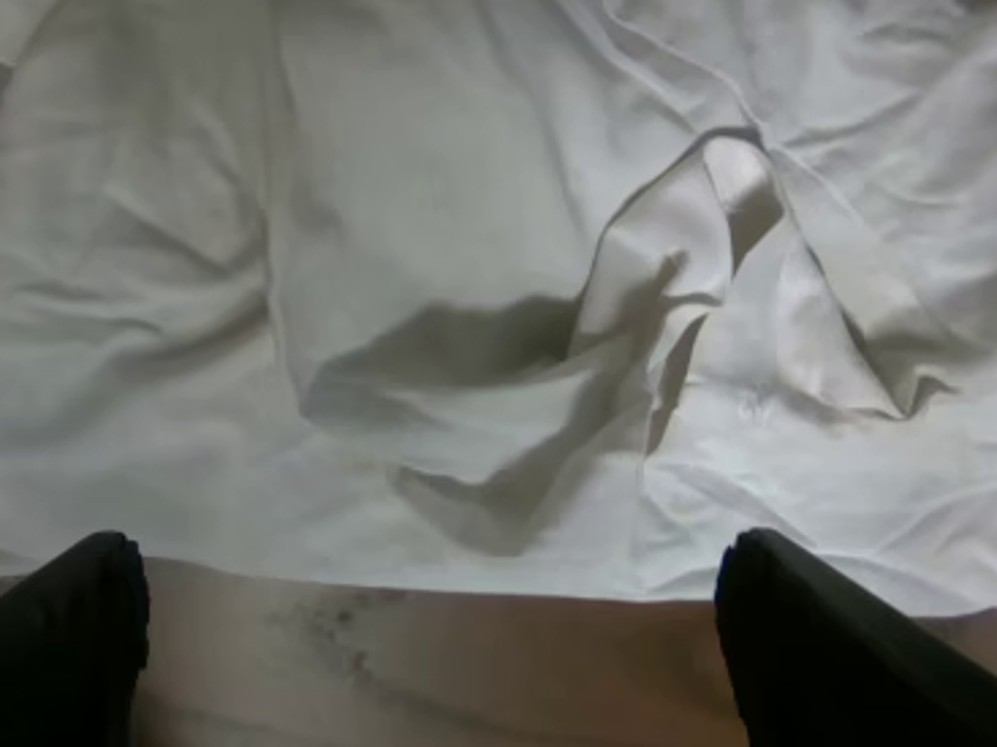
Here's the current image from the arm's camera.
How far is the garment at pixel (533, 234) displaced sideways from the gripper fingers? Use a full sentence. -> To be in line with the garment at pixel (533, 234), the fingertips should slide 22 mm right.
Determine if the end effector, advanced 51 mm along its pointing direction, would still be short of the garment at pixel (533, 234). Return a boolean. -> True
